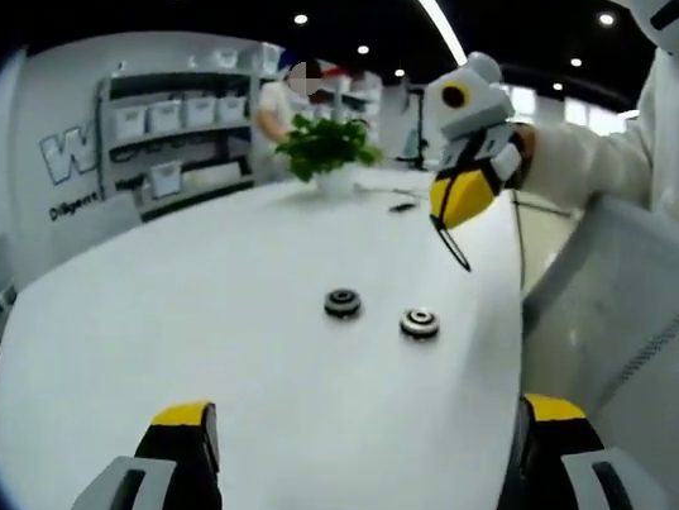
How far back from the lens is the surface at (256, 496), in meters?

around 0.116 meters

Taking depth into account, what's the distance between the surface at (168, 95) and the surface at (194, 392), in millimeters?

around 2775 millimeters

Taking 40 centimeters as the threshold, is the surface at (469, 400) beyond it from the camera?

no

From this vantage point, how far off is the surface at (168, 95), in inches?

around 72.2 inches

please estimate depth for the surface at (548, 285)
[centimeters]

around 28.0 centimeters

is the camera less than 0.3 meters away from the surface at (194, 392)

yes

